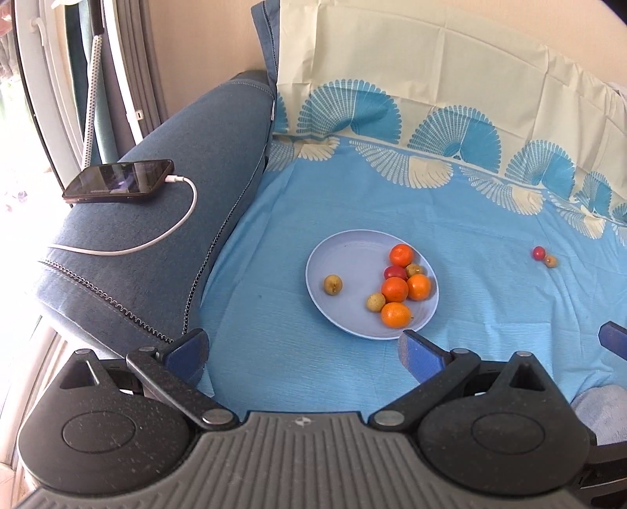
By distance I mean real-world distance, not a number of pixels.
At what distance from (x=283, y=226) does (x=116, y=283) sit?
0.309 meters

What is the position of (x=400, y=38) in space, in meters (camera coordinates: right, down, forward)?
(0.221, -0.525, 0.508)

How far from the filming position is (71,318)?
199 mm

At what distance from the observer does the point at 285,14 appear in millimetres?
516

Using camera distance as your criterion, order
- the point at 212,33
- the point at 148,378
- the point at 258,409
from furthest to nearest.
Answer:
the point at 212,33
the point at 258,409
the point at 148,378

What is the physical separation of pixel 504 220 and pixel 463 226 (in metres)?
0.134

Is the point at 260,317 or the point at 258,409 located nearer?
the point at 258,409

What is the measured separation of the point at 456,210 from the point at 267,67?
23.32 inches

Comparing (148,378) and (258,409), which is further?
(258,409)

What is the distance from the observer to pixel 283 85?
0.606 m

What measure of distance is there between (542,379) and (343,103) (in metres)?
0.696

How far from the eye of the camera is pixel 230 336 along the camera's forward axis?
363 millimetres

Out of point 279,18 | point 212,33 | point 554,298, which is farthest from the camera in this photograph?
point 212,33

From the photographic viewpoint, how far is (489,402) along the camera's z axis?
0.182 feet

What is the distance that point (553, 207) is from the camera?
585 millimetres

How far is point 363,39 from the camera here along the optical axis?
525 millimetres

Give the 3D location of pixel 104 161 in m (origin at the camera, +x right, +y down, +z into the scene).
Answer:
(-0.601, -0.300, 0.680)

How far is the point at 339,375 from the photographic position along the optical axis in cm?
33.5

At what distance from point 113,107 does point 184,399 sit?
892mm

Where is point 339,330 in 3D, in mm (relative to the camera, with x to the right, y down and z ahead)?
(44, 89, 374)

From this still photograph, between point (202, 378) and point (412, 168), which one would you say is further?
point (412, 168)

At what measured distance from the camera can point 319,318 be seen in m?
0.385

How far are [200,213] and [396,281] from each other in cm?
28.3
